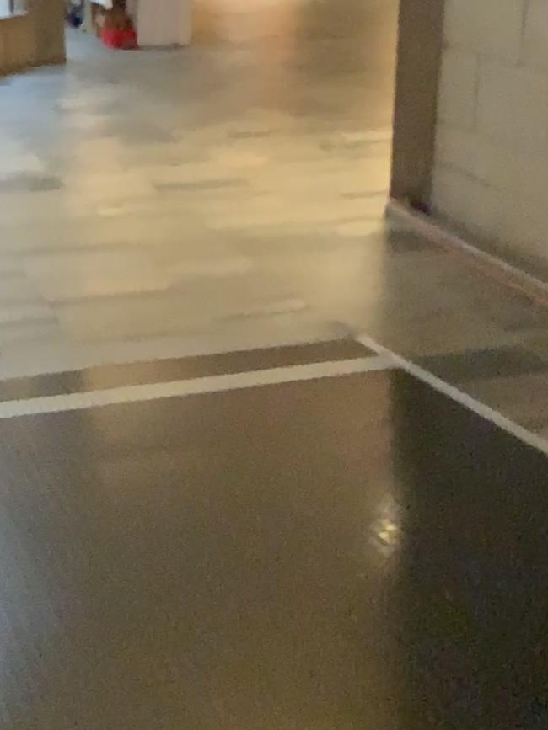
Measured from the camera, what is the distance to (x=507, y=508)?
3628mm

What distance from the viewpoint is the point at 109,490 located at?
12.2 ft

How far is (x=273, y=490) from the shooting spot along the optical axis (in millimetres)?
3713

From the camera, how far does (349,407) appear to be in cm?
438

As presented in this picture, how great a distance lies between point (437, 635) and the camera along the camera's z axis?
2.94m

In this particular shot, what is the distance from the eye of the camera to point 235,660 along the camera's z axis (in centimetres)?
283

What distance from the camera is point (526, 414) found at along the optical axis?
450 centimetres
